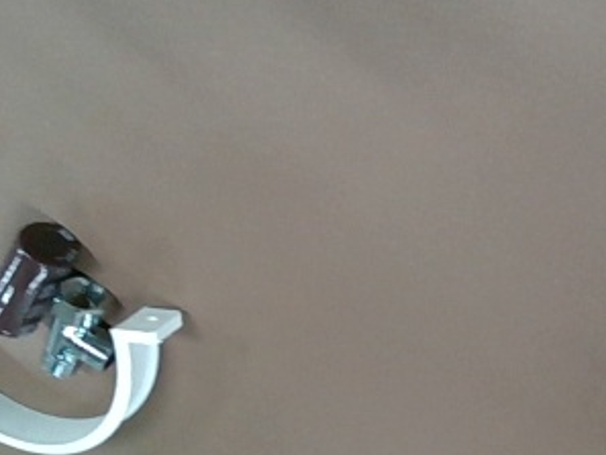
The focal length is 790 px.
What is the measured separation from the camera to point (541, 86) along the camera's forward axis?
29.7 centimetres

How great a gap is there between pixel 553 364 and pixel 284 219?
139 millimetres

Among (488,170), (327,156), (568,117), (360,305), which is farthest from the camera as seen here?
(360,305)

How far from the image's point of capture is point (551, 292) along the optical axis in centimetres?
32.8

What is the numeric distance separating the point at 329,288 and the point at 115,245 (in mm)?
115

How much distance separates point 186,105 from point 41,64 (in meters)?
0.075

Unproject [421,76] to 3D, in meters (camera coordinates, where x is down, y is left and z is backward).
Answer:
(-0.060, -0.048, -0.316)

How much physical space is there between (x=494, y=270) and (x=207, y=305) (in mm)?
149

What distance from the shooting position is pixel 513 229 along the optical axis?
324 millimetres

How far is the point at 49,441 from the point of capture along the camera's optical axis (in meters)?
0.466

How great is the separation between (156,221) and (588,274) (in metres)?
0.207

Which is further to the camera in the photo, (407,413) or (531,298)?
(407,413)

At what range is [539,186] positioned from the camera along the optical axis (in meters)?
0.313

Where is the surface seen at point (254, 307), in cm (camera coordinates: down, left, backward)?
(3.9, 2.3, -39.5)

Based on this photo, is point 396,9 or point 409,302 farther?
point 409,302

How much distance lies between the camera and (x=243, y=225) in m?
0.379

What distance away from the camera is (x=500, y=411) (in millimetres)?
361

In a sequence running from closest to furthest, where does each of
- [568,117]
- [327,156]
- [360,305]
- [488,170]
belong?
1. [568,117]
2. [488,170]
3. [327,156]
4. [360,305]

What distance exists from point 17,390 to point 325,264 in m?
0.229

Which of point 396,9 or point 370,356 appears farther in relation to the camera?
point 370,356

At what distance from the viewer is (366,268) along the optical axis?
1.184 feet

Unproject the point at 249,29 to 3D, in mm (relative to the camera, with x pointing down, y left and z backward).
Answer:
(-82, 21, -340)

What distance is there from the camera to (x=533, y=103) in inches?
11.84
